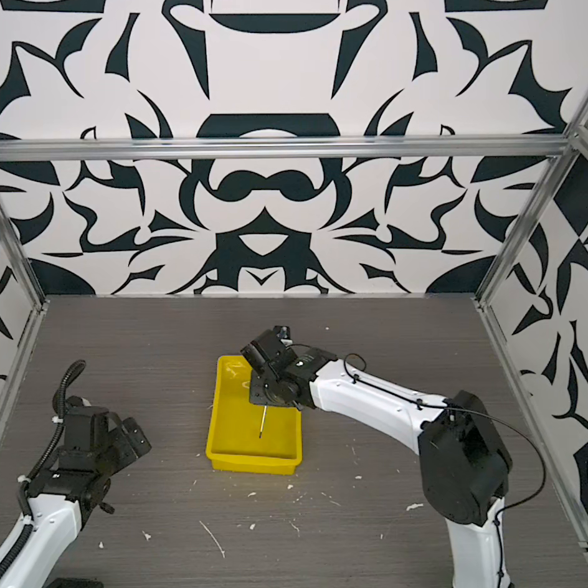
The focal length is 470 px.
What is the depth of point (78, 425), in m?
0.659
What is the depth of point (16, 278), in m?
1.188
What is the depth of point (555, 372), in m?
1.009
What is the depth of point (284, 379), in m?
0.705
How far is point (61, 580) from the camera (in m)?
0.687
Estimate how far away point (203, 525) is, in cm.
86.4
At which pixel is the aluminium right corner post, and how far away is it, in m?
(550, 180), 0.996 m
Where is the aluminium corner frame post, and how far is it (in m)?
(5, 230), 1.094 m
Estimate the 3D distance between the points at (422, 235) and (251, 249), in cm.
41.6
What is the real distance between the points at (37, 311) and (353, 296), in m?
0.848
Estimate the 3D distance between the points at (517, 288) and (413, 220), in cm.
30.8
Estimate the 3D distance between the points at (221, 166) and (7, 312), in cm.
60.1
